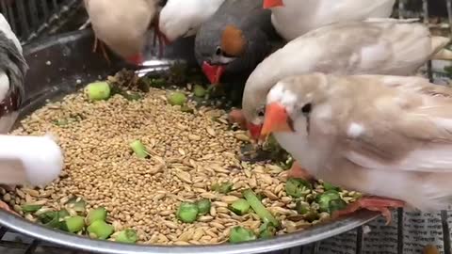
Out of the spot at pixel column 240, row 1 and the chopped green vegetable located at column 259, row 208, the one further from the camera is the spot at pixel column 240, row 1.
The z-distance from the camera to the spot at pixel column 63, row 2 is 479 millimeters.
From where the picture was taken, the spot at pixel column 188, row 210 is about 357 millimeters away.
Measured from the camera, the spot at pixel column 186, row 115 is 412 millimeters away.
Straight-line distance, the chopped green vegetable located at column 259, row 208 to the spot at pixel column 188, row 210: 22 millimeters.
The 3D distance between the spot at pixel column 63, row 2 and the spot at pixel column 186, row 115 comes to 98 millimeters.
